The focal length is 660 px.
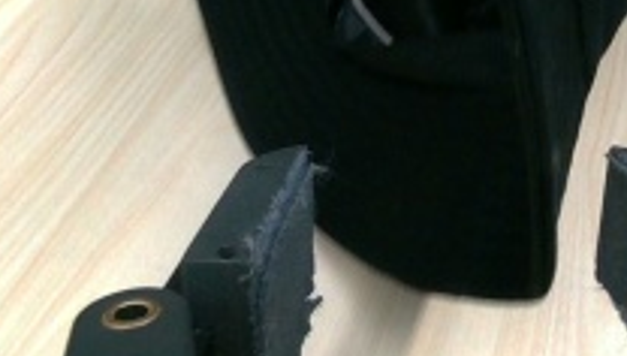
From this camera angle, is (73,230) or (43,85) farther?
(43,85)

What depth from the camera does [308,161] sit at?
108mm

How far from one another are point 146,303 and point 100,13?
32.1cm

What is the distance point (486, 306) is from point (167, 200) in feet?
0.462

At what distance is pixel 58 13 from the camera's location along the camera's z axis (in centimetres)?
36.6

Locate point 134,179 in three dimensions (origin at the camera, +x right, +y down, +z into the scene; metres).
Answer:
(-0.077, 0.000, 0.298)

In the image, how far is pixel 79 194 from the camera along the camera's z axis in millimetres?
296

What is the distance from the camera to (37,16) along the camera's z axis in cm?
36.5

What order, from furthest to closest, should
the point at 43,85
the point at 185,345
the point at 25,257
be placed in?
1. the point at 43,85
2. the point at 25,257
3. the point at 185,345

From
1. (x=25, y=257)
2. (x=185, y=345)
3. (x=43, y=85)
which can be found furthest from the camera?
(x=43, y=85)

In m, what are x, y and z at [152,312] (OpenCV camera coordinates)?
(-0.016, 0.014, 0.071)

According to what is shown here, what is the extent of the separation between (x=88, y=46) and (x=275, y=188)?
0.288 m

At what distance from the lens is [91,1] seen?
369mm

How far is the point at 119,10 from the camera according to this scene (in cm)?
36.3

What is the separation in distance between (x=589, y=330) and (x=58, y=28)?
0.976 ft

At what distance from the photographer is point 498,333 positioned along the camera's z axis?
0.240 metres

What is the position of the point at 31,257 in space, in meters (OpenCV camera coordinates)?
(-0.111, 0.032, 0.280)

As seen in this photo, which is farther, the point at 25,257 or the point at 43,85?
the point at 43,85

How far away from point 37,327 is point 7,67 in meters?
0.146

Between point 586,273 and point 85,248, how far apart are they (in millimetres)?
202

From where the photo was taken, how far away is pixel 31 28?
1.183 ft

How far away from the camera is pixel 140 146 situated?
12.12 inches
